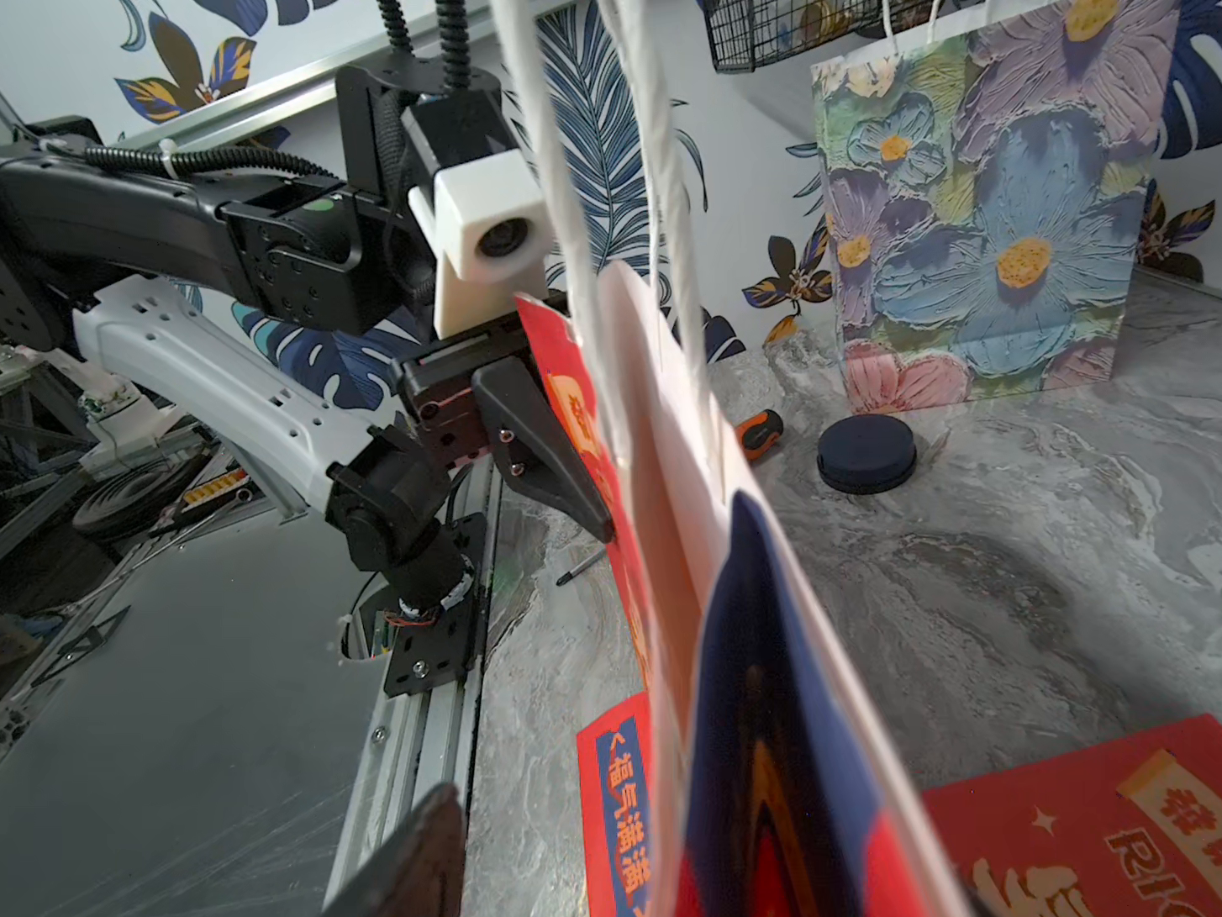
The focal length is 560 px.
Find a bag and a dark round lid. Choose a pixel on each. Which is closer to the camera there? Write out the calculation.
Bag: pixel (985, 131), depth: about 40.0 cm
Dark round lid: pixel (867, 446), depth: about 48.4 cm
Depths: 40.0 < 48.4
Answer: bag
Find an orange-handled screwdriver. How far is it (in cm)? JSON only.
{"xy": [761, 429], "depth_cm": 54.5}
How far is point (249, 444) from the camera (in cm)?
42.6
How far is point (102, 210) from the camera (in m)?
0.323
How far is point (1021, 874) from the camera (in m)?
0.256
